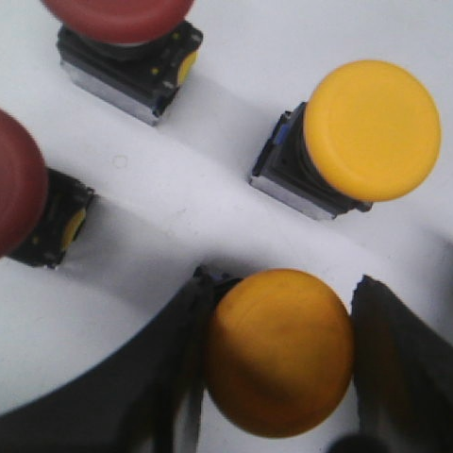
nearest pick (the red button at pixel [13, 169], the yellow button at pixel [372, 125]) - The red button.
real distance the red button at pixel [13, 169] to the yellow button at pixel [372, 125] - 3in.
